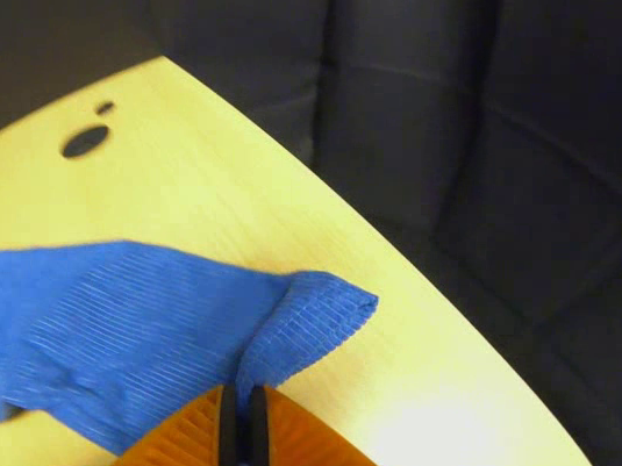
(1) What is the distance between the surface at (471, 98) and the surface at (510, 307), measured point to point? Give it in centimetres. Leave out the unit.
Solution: 42.8
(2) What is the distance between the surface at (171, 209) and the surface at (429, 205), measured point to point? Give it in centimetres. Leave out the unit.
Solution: 55.3
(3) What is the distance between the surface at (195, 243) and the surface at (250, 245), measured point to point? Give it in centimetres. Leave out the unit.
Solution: 3.8
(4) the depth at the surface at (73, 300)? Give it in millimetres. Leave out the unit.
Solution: 199
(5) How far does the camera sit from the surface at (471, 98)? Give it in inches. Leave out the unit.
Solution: 20.1
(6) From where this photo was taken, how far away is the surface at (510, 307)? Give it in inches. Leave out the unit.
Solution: 24.9
